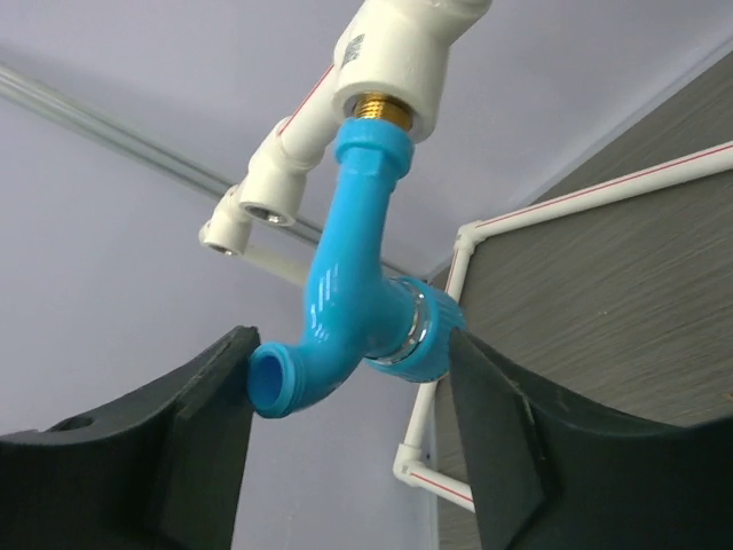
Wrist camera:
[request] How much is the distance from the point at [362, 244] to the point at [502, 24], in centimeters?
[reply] 48.6
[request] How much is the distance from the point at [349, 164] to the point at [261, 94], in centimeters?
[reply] 50.9
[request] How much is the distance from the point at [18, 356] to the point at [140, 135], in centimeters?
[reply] 35.5
